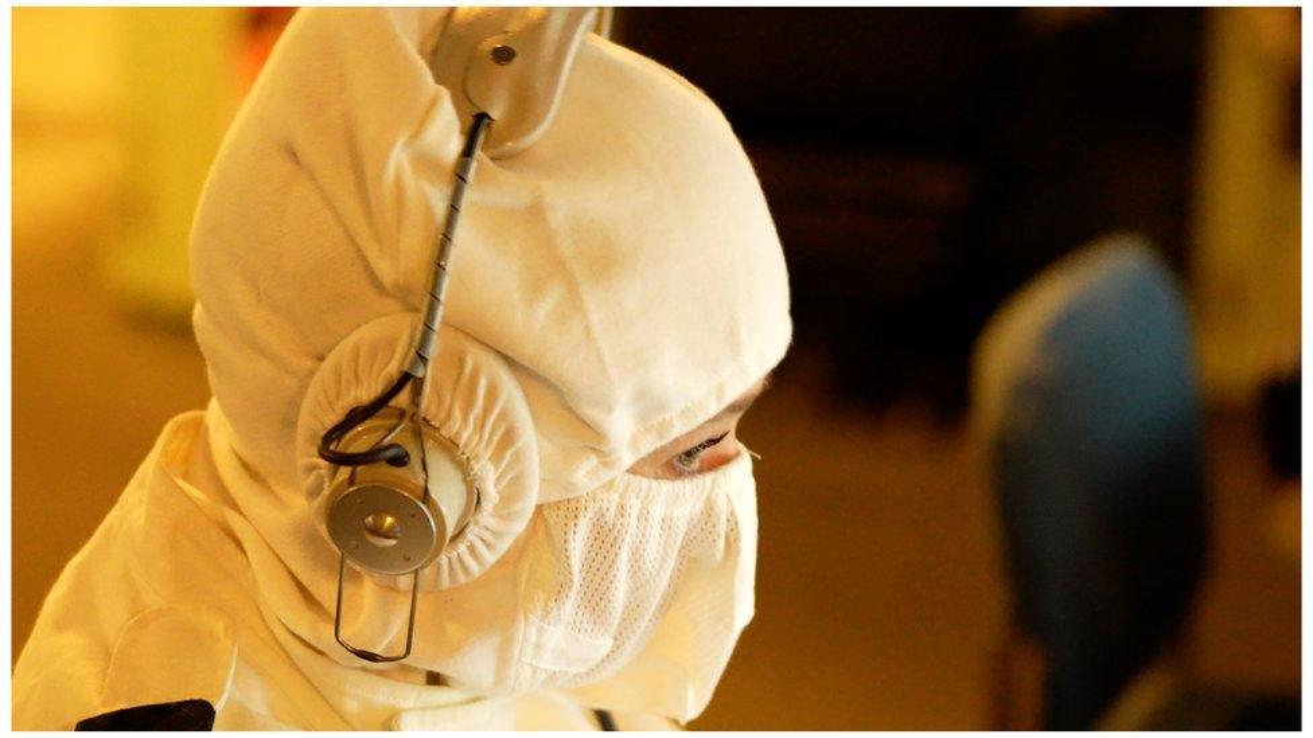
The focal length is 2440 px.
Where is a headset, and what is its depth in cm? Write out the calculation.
Pixel: (389, 438)
Edge pixels: (351, 648), (523, 8)
Size in the image = sqrt((523 - 351)^2 + (648 - 8)^2) = 663 px
Real size ≈ 22.2 cm
Distance = focal length * real size / size in the image = 2440 * 22.2 / 663 = 81.7 cm
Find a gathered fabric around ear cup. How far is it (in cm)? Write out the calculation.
Pixel: (444, 413)
Edge pixels: (347, 338), (519, 531)
Size in the image = sqrt((519 - 347)^2 + (531 - 338)^2) = 259 px
Real size ≈ 8.7 cm
Distance = focal length * real size / size in the image = 2440 * 8.7 / 259 = 82.0 cm
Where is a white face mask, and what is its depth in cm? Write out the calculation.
Pixel: (610, 597)
Edge pixels: (413, 664), (755, 543)
Size in the image = sqrt((755 - 413)^2 + (664 - 543)^2) = 363 px
Real size ≈ 13.3 cm
Distance = focal length * real size / size in the image = 2440 * 13.3 / 363 = 89.4 cm
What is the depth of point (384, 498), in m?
0.807
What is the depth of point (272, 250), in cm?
83.4
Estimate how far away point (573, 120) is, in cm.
84.2
